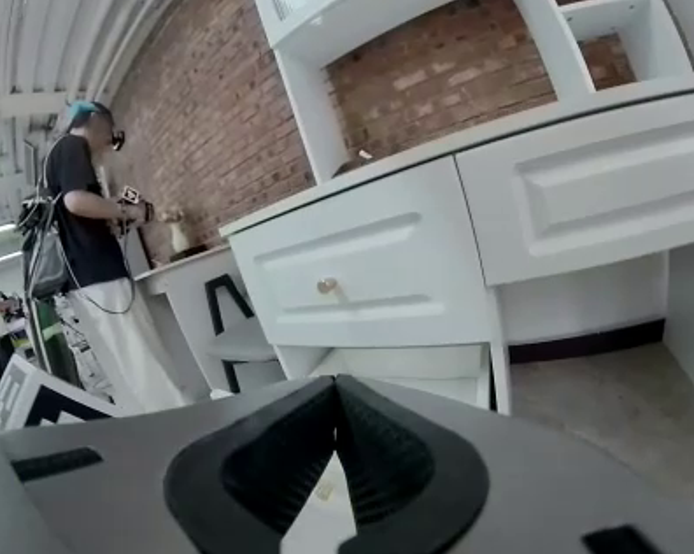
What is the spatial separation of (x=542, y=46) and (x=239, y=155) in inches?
52.94

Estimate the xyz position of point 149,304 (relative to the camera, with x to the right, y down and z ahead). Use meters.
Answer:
(-0.860, 0.138, 1.002)

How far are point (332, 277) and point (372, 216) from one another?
10.8 cm

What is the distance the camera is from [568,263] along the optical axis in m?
0.230

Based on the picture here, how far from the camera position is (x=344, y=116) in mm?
915

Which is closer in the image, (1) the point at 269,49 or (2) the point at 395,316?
(2) the point at 395,316

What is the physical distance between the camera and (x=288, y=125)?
3.427 ft

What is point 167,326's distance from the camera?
40.60 inches

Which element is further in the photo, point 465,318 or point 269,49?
point 269,49

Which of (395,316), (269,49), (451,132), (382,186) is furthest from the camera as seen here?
(269,49)

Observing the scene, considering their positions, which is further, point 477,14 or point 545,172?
point 477,14

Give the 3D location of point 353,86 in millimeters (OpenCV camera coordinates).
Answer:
(29, -715, 852)

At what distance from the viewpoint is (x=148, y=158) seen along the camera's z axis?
165.3cm

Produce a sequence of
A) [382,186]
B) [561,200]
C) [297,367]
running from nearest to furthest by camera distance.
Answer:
[561,200], [382,186], [297,367]

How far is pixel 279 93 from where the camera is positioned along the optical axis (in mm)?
1002

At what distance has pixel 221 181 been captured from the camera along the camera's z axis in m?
1.351

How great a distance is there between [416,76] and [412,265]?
81.7cm

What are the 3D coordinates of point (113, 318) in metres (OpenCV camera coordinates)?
(-0.840, 0.171, 0.769)

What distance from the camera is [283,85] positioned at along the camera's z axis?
0.978m

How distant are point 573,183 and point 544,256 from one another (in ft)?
0.258

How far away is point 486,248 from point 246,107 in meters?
1.330

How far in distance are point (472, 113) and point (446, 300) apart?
0.756 meters

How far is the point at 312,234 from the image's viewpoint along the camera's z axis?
36.0 centimetres
